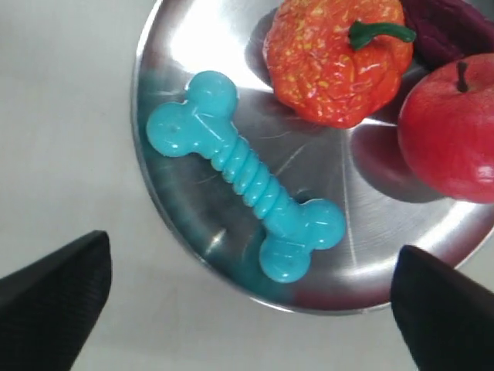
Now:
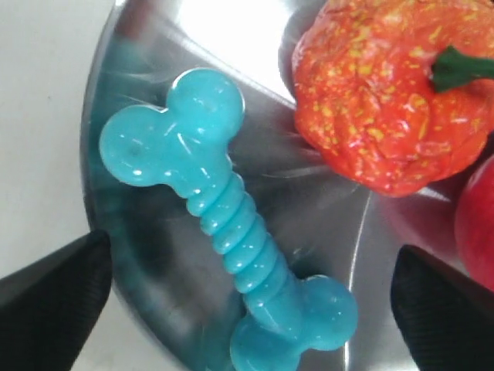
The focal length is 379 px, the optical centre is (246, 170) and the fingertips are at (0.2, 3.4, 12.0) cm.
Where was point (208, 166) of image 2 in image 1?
[220, 133]
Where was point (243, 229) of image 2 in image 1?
[252, 171]
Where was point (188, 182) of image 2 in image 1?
[209, 146]
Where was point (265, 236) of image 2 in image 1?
[269, 175]
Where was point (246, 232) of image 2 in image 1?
[254, 173]
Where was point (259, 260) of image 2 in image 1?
[267, 192]
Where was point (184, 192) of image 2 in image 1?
[208, 153]
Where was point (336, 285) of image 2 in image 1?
[327, 201]
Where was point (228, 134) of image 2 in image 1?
[230, 110]
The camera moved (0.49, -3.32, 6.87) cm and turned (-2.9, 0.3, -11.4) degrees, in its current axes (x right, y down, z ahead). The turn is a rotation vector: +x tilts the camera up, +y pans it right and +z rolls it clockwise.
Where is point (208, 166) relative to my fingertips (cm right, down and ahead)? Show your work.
In image 1: (220, 133)
Lens distortion: small
Without the rotation = (220, 133) rotated by (2.9, -0.3, 11.4) degrees = (228, 109)
Disparity in y = 109 − 166 = -57 px
Pixels from centre = 109 − 170 = -61 px
Depth = (focal length × move down − pixels from centre × move ahead) / disparity = (379 × (-3.32) − (-61) × 6.87) / (-57) = (-1258.28 − (-419.07)) / (-57) = -839.21 / (-57) = 14.7 cm
Right of the camera = (x − centre x) × depth / focal length = (208 − 246) × 14.7 / 379 = -1.5 cm
Down from the camera = (y − centre y) × depth / focal length = (166 − 170) × 14.7 / 379 = -0.2 cm
Offset = (right, down, depth) − fingertips = (-1.5, -0.2, 14.7) − (0.2, 3.4, 12.0) = (-1.7, -3.6, 2.7) cm
Between the fingers? no
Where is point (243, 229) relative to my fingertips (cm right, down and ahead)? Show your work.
In image 1: (252, 171)
Lens distortion: small
Without the rotation = (252, 171) rotated by (2.9, -0.3, 11.4) degrees = (252, 153)
Disparity in y = 153 − 229 = -76 px
Pixels from centre = 153 − 170 = -17 px
Depth = (focal length × move down − pixels from centre × move ahead) / disparity = (379 × (-3.32) − (-17) × 6.87) / (-76) = (-1258.28 − (-116.79)) / (-76) = -1141.49 / (-76) = 15.0 cm
Right of the camera = (x − centre x) × depth / focal length = (243 − 246) × 15.0 / 379 = -0.1 cm
Down from the camera = (y − centre y) × depth / focal length = (229 − 170) × 15.0 / 379 = 2.3 cm
Offset = (right, down, depth) − fingertips = (-0.1, 2.3, 15.0) − (0.2, 3.4, 12.0) = (-0.3, -1.1, 3.0) cm
Between the fingers? no
